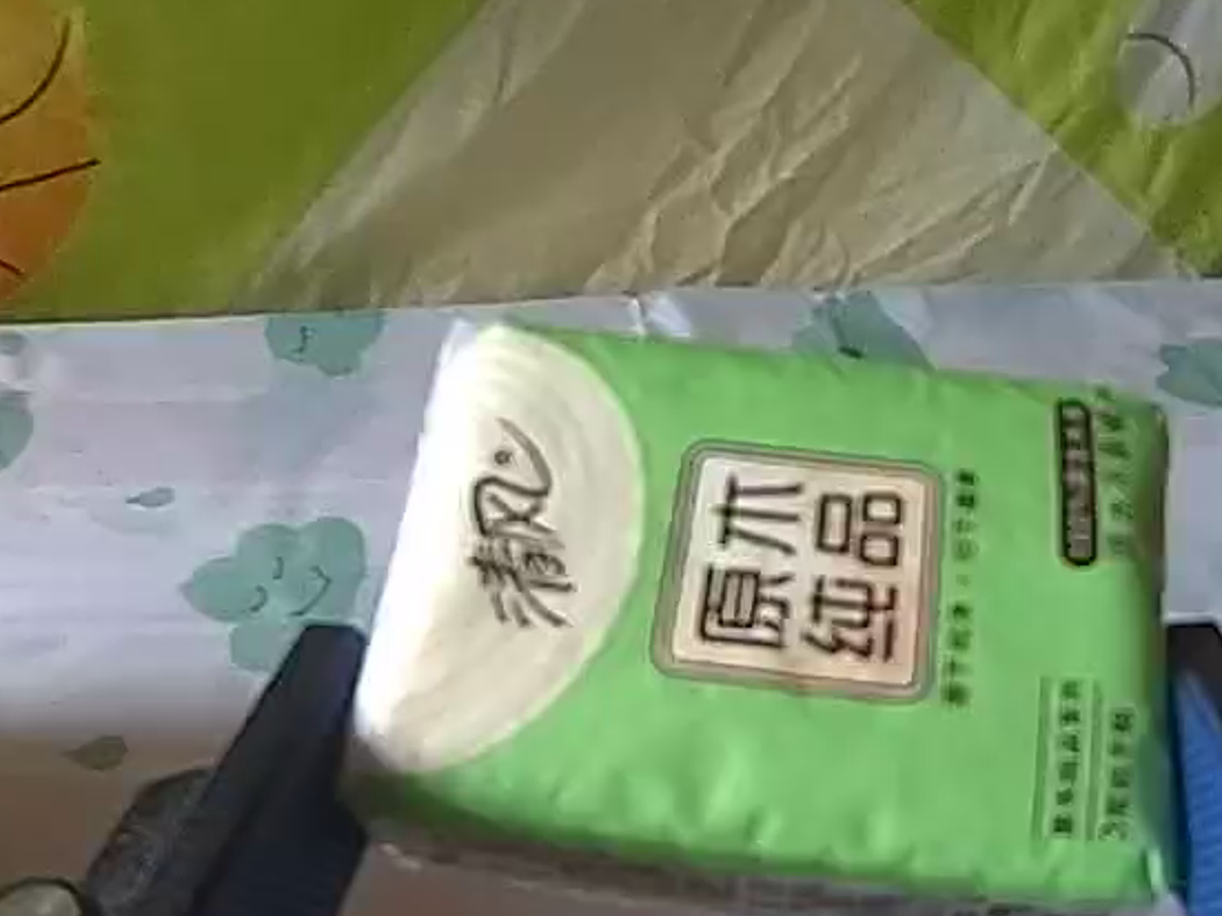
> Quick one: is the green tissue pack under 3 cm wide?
nope
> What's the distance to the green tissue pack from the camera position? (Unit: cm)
10.6 cm
